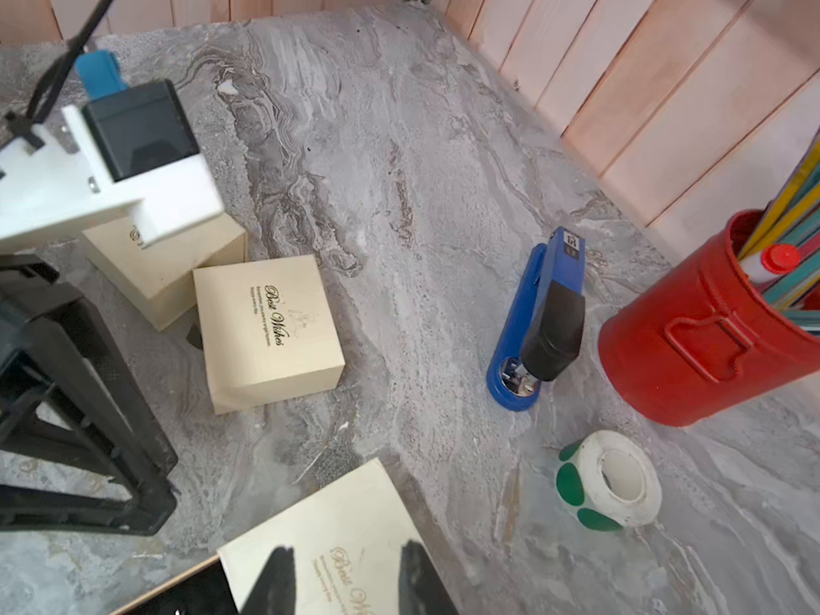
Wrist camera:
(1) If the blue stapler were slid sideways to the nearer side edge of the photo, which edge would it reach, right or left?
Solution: right
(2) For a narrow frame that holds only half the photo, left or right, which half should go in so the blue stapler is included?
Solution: right
